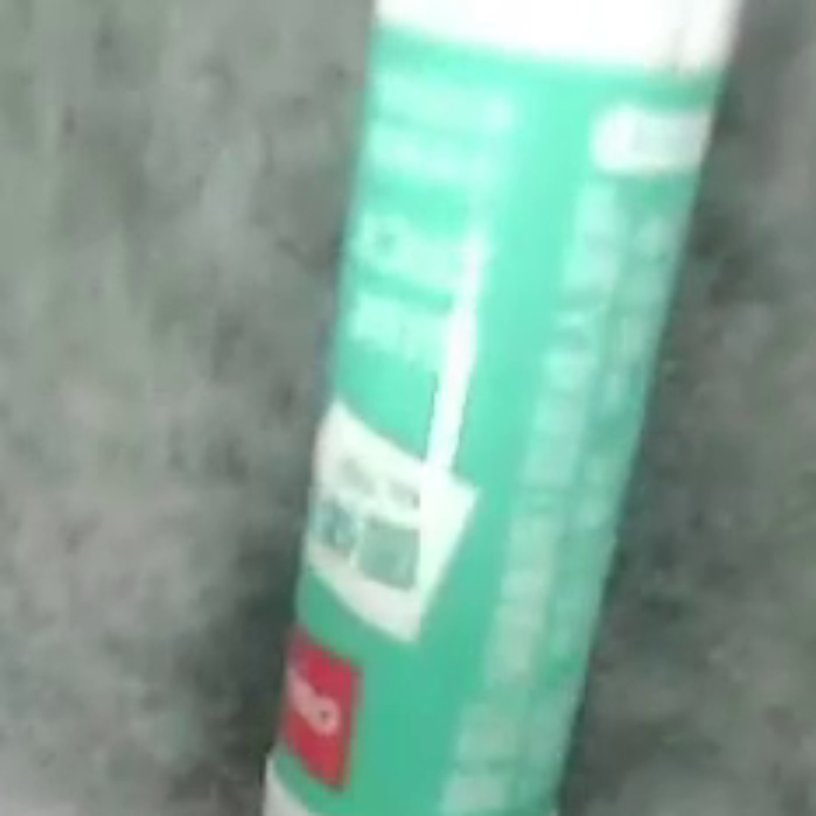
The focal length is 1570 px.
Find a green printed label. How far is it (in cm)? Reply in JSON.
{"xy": [523, 187], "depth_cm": 8.6}
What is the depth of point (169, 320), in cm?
10.6
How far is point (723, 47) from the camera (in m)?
0.087
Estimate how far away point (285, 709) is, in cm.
10.9
